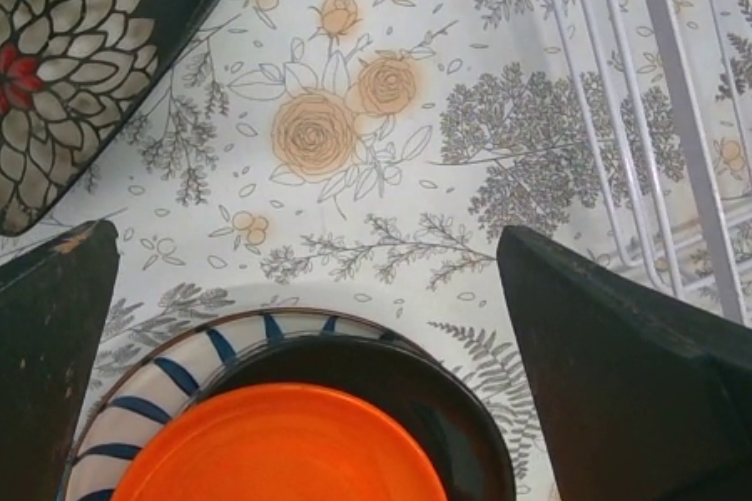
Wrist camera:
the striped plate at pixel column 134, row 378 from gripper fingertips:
0.181m
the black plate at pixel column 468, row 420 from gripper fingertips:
0.169m
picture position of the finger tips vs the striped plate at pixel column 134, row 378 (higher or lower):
higher
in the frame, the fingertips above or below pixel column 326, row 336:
above
